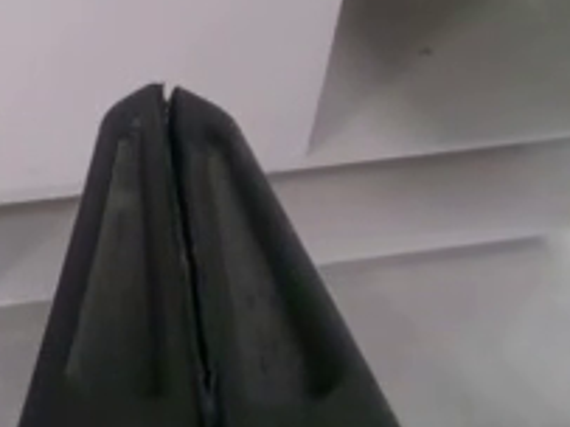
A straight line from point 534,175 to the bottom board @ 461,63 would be 131 mm long.
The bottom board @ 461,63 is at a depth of 787 mm.
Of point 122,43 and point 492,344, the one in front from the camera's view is point 122,43.
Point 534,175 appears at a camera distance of 852 mm.
